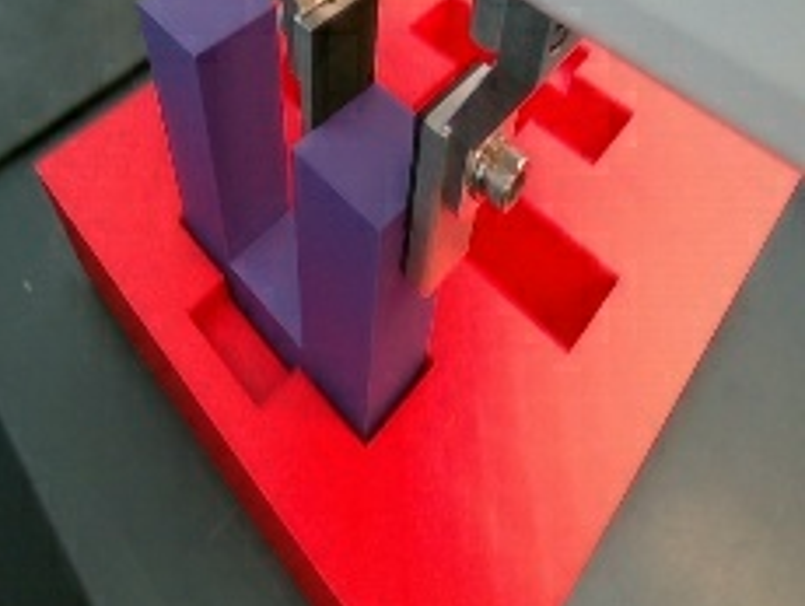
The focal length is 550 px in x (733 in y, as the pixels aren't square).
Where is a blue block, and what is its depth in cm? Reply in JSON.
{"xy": [208, 33], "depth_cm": 15.7}
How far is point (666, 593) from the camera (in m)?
0.200
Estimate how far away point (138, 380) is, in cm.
24.5
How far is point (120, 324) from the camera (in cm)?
25.4
